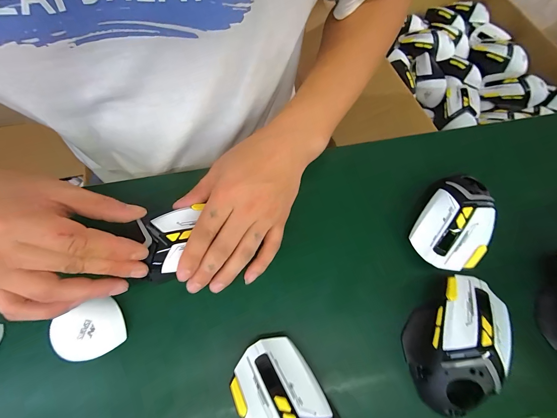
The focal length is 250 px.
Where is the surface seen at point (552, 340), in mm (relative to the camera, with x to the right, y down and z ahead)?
(252, 121, 234)

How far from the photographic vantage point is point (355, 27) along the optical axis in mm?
275

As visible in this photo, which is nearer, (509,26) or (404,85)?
(404,85)

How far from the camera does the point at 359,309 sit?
0.251 m

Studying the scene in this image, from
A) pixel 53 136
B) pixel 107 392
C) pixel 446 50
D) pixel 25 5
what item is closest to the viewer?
pixel 25 5

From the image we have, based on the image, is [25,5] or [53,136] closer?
[25,5]

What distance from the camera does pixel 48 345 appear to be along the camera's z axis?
248mm

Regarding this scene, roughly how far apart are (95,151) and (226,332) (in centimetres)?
25.4

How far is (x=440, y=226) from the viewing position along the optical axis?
0.257 metres

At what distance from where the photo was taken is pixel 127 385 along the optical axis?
9.15 inches

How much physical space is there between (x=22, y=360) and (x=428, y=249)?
410 mm

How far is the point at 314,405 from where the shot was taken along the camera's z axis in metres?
0.197

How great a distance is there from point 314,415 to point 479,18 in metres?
0.885

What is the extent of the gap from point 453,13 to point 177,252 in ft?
2.708

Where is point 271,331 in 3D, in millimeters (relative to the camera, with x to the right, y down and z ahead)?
(-7, 118, 245)

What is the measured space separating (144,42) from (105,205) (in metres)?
0.143

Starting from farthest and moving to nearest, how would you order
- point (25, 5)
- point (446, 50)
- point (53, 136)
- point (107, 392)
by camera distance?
point (446, 50) → point (53, 136) → point (107, 392) → point (25, 5)

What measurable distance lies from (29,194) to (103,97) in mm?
102

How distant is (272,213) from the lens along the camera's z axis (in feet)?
0.839

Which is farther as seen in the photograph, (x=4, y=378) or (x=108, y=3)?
(x=4, y=378)

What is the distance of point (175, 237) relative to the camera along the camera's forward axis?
246 millimetres

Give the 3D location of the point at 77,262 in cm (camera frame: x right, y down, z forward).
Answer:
(-16.0, 4.3, 20.3)

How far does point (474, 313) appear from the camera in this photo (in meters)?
0.221
